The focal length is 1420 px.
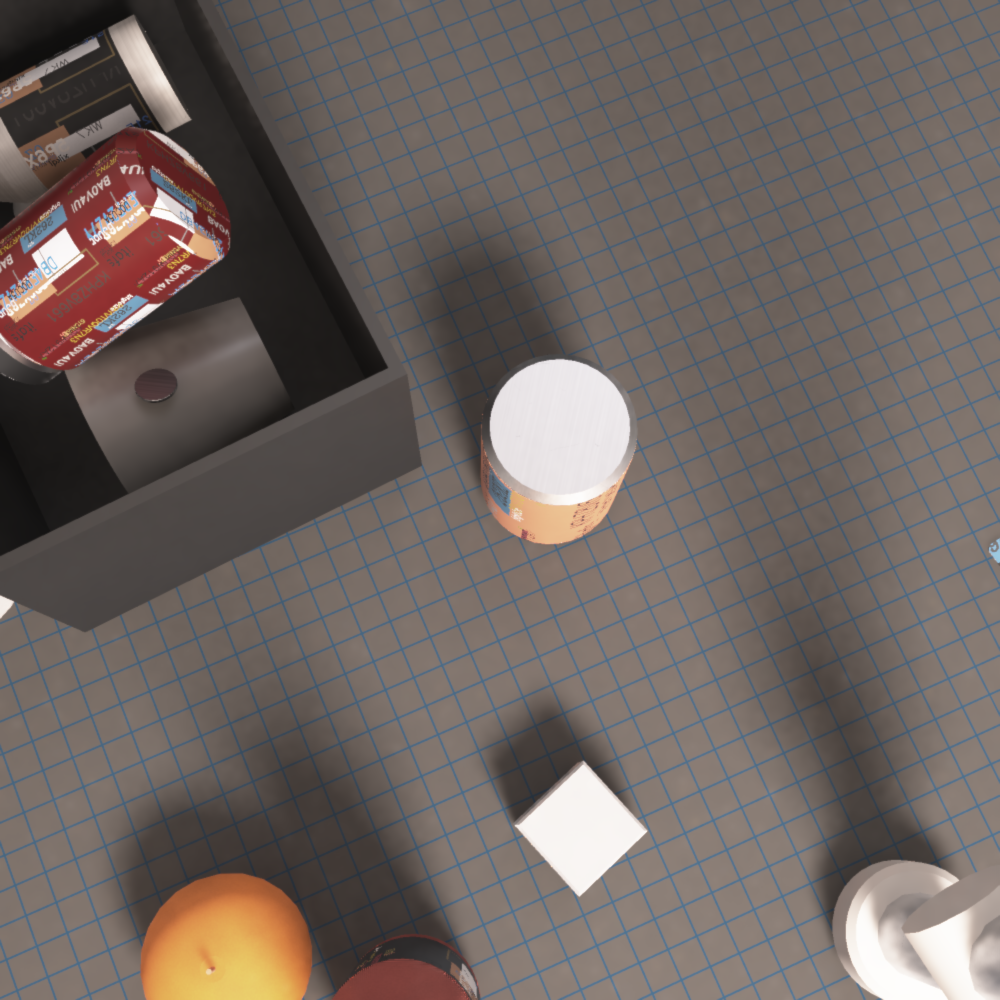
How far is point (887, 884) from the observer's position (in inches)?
27.51

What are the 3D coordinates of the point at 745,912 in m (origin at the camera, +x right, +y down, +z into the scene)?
(0.126, 0.212, 0.729)

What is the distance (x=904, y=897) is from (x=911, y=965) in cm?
4.8

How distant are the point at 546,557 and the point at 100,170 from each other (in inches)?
11.97

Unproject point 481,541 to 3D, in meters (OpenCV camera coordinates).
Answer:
(-0.010, 0.022, 0.767)

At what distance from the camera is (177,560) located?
70.9cm

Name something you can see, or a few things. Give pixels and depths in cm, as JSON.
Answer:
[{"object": "can", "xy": [555, 447], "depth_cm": 66.5}, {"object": "coin", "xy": [156, 385], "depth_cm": 68.4}]

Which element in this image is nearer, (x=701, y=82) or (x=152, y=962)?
(x=152, y=962)

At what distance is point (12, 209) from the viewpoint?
0.799 metres

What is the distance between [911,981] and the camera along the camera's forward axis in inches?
27.14

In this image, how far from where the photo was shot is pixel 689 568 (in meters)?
0.766

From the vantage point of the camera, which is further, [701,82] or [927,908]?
[701,82]

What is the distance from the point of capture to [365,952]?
0.722m

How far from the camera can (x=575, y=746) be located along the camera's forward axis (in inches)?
29.32

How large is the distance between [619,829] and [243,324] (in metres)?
0.310

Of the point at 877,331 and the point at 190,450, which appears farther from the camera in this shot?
the point at 877,331

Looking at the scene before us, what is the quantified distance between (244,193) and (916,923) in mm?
518

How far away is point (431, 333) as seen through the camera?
2.595 feet
